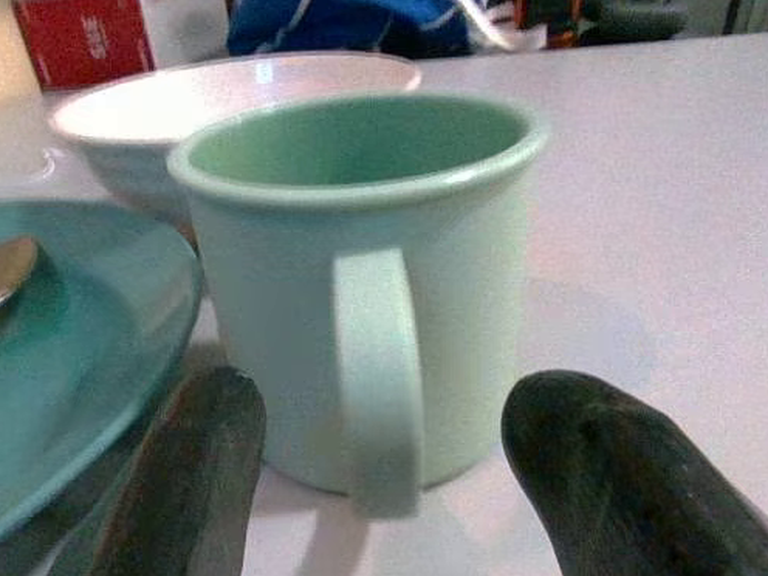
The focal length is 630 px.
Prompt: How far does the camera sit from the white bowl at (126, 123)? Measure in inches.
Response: Its depth is about 11 in.

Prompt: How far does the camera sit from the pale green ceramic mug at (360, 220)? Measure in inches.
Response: Its depth is about 4 in.

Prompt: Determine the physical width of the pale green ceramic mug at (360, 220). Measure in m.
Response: My estimate is 0.07 m.

